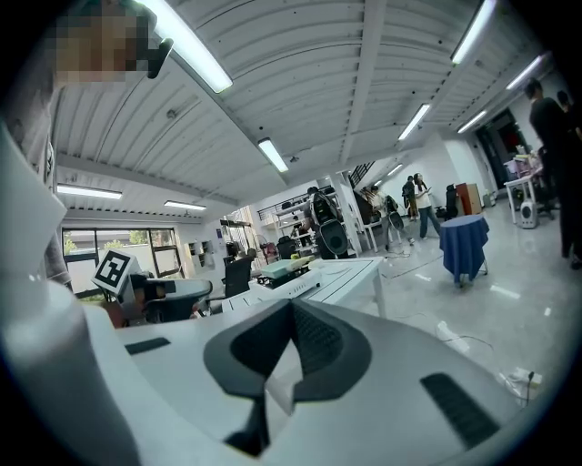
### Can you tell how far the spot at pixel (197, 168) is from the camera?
2.33 metres

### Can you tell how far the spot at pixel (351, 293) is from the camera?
0.48 metres

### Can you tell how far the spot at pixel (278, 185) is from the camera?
4.28 metres

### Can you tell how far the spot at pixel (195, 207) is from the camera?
3.16 metres

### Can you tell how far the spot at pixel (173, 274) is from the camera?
3.64 metres

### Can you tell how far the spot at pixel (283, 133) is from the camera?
2.20 metres

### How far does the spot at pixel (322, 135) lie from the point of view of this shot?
2.50 metres

